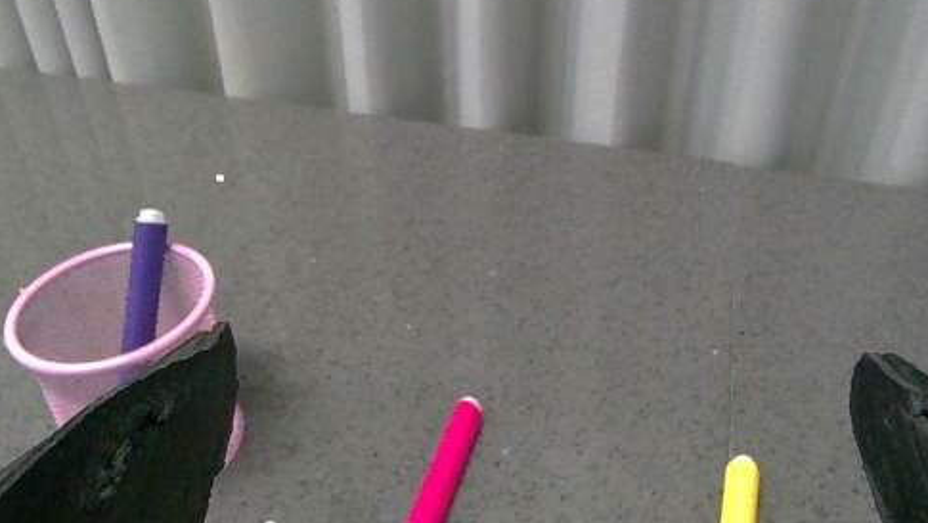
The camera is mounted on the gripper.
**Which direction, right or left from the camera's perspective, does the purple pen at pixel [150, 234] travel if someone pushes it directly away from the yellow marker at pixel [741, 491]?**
Left.

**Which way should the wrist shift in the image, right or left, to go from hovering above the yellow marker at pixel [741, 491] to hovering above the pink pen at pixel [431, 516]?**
Left.

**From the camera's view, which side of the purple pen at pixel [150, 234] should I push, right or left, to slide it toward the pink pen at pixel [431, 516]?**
Left.

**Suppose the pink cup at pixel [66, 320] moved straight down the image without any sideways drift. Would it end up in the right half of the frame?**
No.

